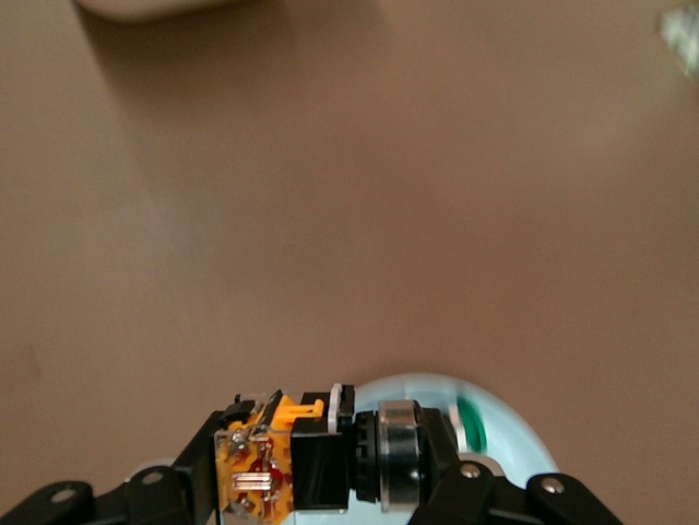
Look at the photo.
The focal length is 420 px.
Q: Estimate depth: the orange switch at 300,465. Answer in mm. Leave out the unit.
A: 124
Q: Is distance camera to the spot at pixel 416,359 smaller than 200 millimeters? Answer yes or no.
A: No.
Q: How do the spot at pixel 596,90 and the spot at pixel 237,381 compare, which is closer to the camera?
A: spot at pixel 237,381
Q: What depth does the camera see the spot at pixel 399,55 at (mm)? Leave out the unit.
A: 387
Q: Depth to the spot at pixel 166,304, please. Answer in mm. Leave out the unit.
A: 286
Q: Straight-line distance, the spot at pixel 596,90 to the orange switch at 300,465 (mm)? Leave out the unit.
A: 437
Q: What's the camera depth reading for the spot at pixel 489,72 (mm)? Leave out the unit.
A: 393
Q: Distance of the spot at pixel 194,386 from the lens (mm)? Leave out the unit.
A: 271
